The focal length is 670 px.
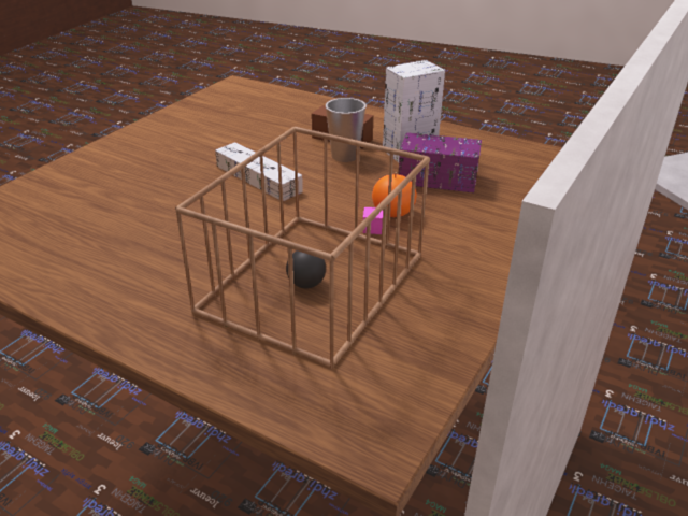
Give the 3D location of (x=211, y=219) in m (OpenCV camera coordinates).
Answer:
(-0.156, -0.045, 0.786)

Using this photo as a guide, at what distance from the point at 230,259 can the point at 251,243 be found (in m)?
0.180

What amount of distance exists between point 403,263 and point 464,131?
1.644 ft

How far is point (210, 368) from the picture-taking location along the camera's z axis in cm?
81.6

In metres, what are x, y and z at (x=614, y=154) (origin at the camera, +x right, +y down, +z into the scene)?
(0.230, -0.088, 0.582)

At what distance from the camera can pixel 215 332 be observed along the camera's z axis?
2.854ft

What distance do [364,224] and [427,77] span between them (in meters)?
0.523

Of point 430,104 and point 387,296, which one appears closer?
point 387,296

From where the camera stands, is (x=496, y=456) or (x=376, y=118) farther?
(x=376, y=118)

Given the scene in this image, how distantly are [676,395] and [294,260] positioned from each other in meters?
1.319

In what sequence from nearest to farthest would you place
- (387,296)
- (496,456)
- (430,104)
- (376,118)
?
1. (496,456)
2. (387,296)
3. (430,104)
4. (376,118)

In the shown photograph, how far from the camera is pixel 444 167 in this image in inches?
45.88

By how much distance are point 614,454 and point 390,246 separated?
3.131 feet

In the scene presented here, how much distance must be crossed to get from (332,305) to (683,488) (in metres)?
1.197

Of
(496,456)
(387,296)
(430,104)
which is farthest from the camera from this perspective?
(430,104)

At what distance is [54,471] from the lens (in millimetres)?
1551

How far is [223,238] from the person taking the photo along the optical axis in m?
1.056

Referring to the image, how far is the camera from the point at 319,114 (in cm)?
133.2

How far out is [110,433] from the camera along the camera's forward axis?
5.399 ft

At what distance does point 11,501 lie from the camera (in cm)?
148.2

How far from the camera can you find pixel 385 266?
3.271ft

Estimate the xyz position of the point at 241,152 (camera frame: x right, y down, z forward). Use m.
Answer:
(-0.190, -0.196, 1.233)
